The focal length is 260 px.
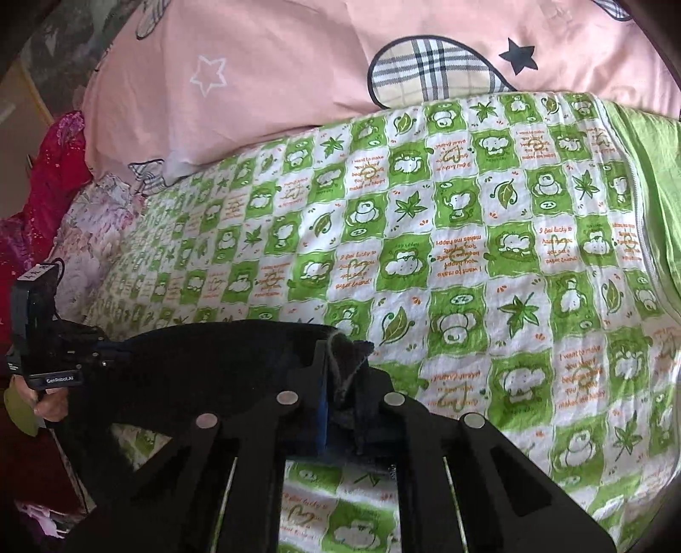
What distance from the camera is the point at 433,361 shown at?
14.4cm

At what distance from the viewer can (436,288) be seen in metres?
0.166

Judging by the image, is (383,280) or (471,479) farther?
(383,280)

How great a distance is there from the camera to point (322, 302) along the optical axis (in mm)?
205

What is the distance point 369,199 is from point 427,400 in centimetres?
16.6

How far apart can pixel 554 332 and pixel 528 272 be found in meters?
0.045

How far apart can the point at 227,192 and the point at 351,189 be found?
0.172 meters

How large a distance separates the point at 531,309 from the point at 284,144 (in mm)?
300

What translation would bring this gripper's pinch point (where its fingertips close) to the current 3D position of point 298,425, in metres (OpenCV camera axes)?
(-0.013, 0.006, -0.062)

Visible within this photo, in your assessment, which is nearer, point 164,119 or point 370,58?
point 370,58

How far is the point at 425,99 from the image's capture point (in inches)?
8.59

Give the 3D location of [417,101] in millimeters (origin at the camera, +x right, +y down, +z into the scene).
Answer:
(85, -191, 223)

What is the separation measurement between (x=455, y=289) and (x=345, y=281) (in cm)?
8.4

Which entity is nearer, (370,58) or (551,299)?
(551,299)

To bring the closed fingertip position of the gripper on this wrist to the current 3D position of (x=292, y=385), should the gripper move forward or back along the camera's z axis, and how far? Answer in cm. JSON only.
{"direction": "back", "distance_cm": 4.7}

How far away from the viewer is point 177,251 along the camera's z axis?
314 mm

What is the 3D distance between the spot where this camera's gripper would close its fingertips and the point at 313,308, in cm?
8.0

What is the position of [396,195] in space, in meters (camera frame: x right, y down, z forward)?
(0.049, -0.072, 0.210)

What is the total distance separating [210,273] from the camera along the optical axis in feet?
0.894

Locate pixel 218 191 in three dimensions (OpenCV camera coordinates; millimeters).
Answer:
(-161, -120, 313)

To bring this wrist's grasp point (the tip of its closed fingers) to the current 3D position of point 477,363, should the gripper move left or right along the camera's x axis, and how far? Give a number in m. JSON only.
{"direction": "right", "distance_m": 0.079}

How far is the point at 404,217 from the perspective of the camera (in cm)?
20.0

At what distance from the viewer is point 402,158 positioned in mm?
215

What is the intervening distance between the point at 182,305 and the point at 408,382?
0.860 feet

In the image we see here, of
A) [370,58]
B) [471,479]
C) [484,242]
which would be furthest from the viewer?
[370,58]

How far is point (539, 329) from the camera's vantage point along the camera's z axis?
0.120 meters

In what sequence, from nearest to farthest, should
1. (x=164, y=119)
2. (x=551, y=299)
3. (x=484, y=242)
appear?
(x=551, y=299) < (x=484, y=242) < (x=164, y=119)
